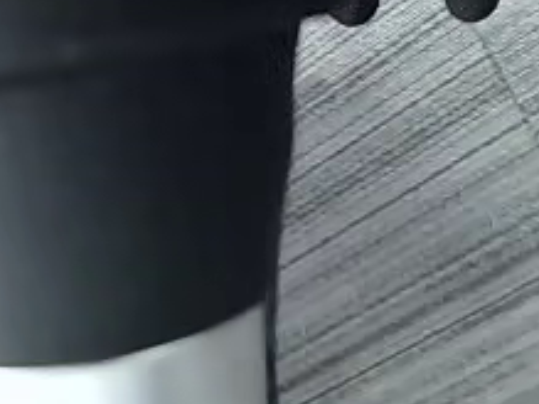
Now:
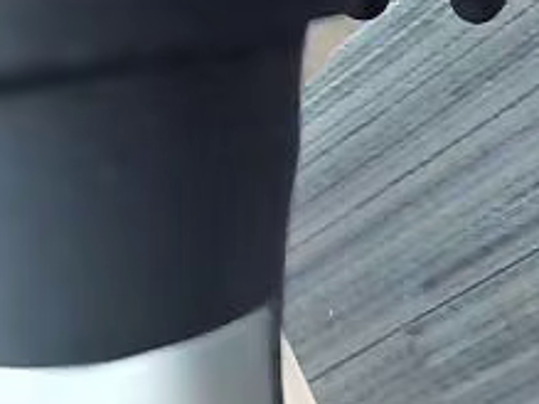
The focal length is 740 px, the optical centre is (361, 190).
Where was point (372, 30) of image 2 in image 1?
hidden
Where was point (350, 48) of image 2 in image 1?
hidden
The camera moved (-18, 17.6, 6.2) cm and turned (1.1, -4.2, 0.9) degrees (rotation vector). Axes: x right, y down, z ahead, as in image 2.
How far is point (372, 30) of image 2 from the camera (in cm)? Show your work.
Match in image 1: hidden, so can't triangulate
Depth ~ 67.3 cm
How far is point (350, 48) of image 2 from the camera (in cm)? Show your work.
Match in image 1: hidden, so can't triangulate
Depth ~ 68.0 cm
